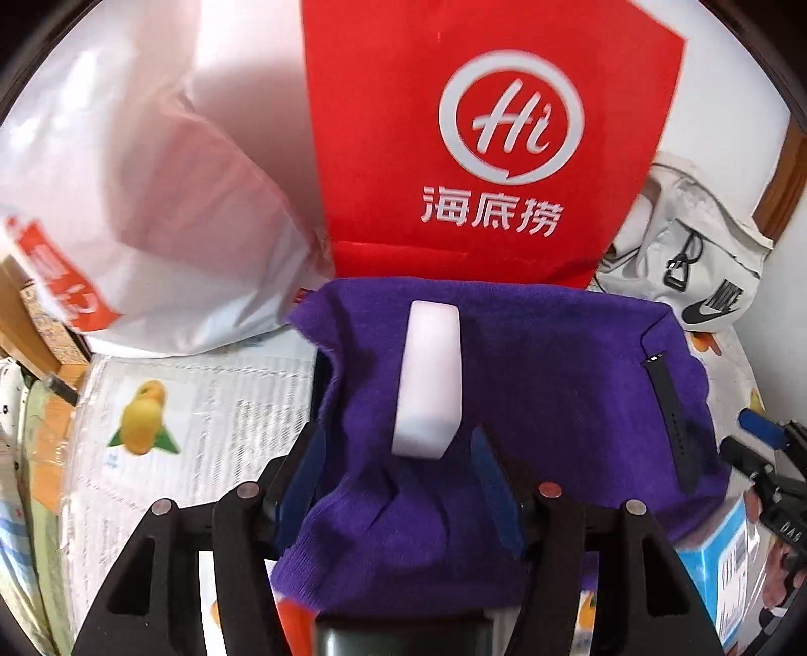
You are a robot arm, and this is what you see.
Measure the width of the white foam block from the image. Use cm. Something like 3 centimetres.
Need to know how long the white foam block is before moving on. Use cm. 9 centimetres, roughly.
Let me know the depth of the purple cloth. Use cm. Roughly 15 centimetres.
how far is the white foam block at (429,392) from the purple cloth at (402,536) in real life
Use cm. 9 centimetres or so.
